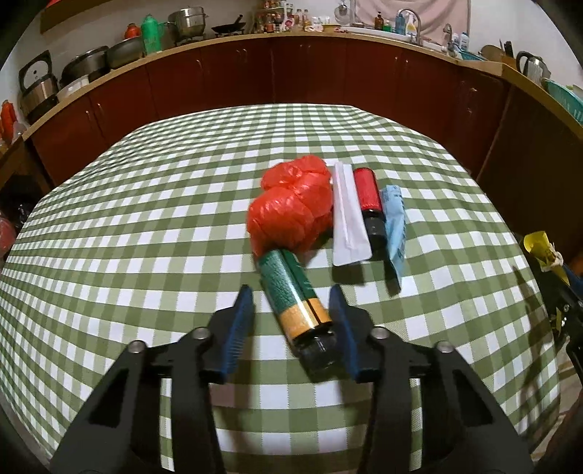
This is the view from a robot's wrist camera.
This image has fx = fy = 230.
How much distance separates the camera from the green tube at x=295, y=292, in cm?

11.0 centimetres

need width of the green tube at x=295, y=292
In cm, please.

2.4 centimetres

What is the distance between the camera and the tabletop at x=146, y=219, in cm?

18.1 centimetres

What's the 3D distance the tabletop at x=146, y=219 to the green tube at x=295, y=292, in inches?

6.5 inches

